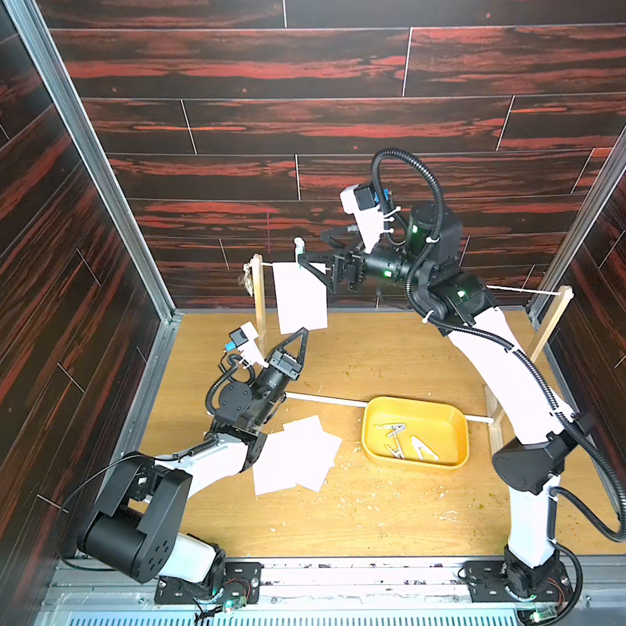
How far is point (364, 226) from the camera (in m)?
0.55
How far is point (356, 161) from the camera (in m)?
0.87
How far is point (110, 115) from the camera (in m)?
0.81
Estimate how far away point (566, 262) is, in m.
1.09
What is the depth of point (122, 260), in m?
1.01
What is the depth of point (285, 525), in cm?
82.5
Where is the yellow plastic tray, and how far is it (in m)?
(406, 431), 0.961 m
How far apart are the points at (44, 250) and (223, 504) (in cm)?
63.2
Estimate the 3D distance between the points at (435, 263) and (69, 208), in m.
0.78
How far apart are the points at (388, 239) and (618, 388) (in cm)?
71.7
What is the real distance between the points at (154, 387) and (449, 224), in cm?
90.8
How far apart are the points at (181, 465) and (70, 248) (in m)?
0.60
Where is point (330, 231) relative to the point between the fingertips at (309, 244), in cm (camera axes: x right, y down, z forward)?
3.4, -2.7, 2.1
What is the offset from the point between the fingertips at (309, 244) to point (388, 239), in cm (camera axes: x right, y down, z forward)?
12.0, 0.8, -5.7
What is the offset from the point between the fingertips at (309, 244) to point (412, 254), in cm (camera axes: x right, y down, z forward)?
14.6, 3.9, -9.6
